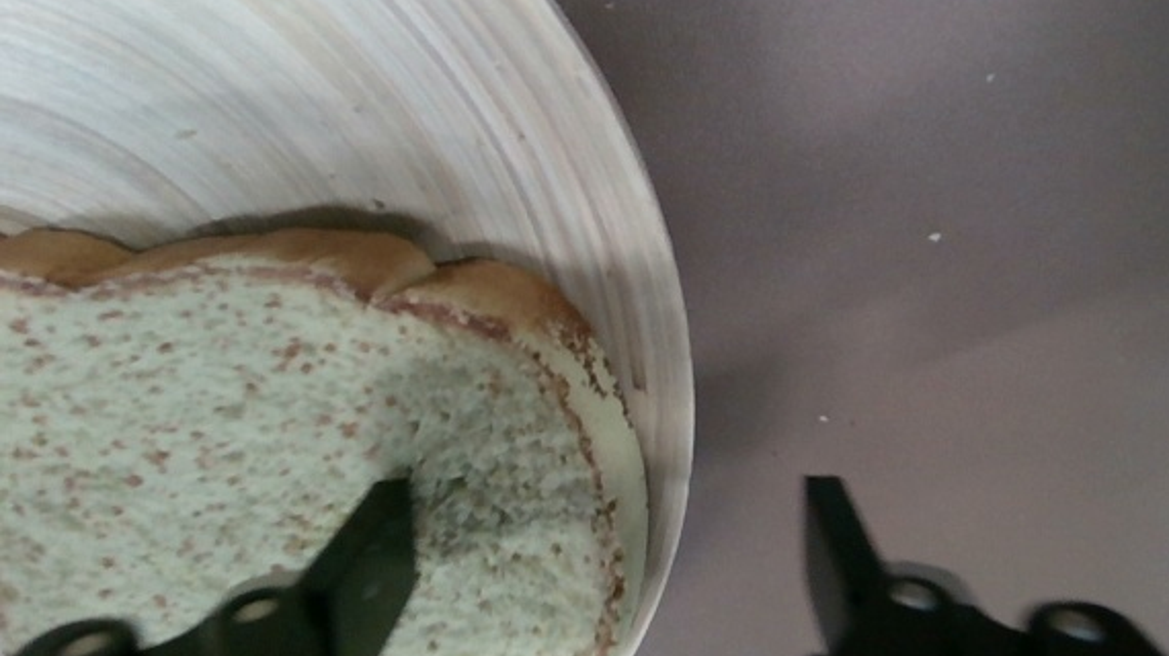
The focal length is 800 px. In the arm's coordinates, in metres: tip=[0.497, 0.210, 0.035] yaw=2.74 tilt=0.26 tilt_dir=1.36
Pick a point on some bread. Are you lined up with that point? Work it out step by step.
Bread: at (247, 437)
Where the gripper would land: (608, 503)
Gap right in the picture ≈ -0.070 m
Gap up in the picture ≈ 0.020 m
Picture right, in the arm's axes = (cos(yaw), sin(yaw)) = (cos(2.74), sin(2.74)) = (-0.920, 0.391)
Picture up, in the arm's axes = (-sin(yaw), cos(yaw)) = (-0.391, -0.920)
Move = gap right × picture right + gap up × picture up = -0.070 × (-0.920, 0.391) + 0.020 × (-0.391, -0.920) = (0.057, -0.046) m
Target = tip + move = (0.497, 0.210) + (0.057, -0.046) = (0.554, 0.164) m
Distance to move = √(0.057² + (-0.046)²) = 0.073 m
Lined up (within 0.02 m)? 0.073 ≥ 0.02, so no
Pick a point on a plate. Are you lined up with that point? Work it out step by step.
Plate: at (308, 27)
Where the gripper would land: (608, 503)
Gap right in the picture ≈ -0.047 m
Gap up in the picture ≈ 0.096 m
Picture right, in the arm's axes = (cos(yaw), sin(yaw)) = (cos(2.74), sin(2.74)) = (-0.920, 0.391)
Picture up, in the arm's axes = (-sin(yaw), cos(yaw)) = (-0.391, -0.920)
Move = gap right × picture right + gap up × picture up = -0.047 × (-0.920, 0.391) + 0.096 × (-0.391, -0.920) = (0.006, -0.107) m
Target = tip + move = (0.497, 0.210) + (0.006, -0.107) = (0.503, 0.103) m
Distance to move = √(0.006² + (-0.107)²) = 0.107 m
Lined up (within 0.02 m)? 0.107 ≥ 0.02, so no
